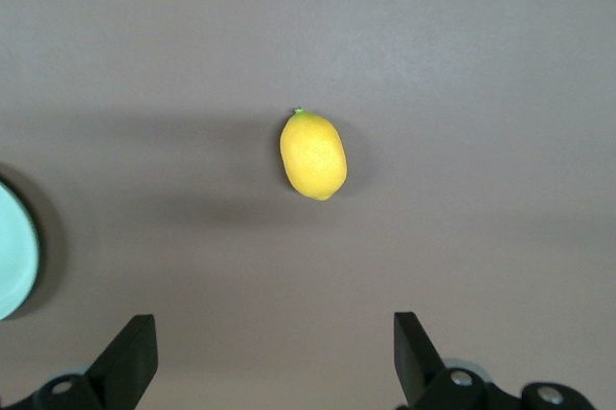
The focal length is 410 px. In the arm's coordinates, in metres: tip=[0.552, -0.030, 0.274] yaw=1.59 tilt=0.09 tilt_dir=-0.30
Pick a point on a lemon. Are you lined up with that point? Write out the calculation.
Lemon: pixel (311, 143)
Where the gripper would land: (295, 184)
Error right in the image ~ 0.015 m
Error up in the image ~ 0.042 m
Image right, in the arm's axes = (cos(yaw), sin(yaw)) = (cos(1.59), sin(1.59)) = (-0.019, 1.000)
Image up, in the arm's axes = (-sin(yaw), cos(yaw)) = (-1.000, -0.019)
Move = error right * image right + error up * image up = 0.015 * (-0.019, 1.000) + 0.042 * (-1.000, -0.019) = (-0.042, 0.014) m
Goal = tip + move = (0.552, -0.030) + (-0.042, 0.014) = (0.510, -0.016) m
Distance to move = sqrt((-0.042)**2 + 0.014**2) = 0.044 m
Lined up (within 0.02 m)? 0.044 >= 0.02, so no
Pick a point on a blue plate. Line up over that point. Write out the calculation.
Blue plate: pixel (1, 234)
Where the gripper would land: (295, 184)
Error right in the image ~ -0.327 m
Error up in the image ~ -0.061 m
Image right, in the arm's axes = (cos(yaw), sin(yaw)) = (cos(1.59), sin(1.59)) = (-0.019, 1.000)
Image up, in the arm's axes = (-sin(yaw), cos(yaw)) = (-1.000, -0.019)
Move = error right * image right + error up * image up = -0.327 * (-0.019, 1.000) + (-0.061) * (-1.000, -0.019) = (0.067, -0.326) m
Goal = tip + move = (0.552, -0.030) + (0.067, -0.326) = (0.619, -0.356) m
Distance to move = sqrt(0.067**2 + (-0.326)**2) = 0.333 m
Lined up before the move (within 0.02 m)? 0.333 >= 0.02, so no
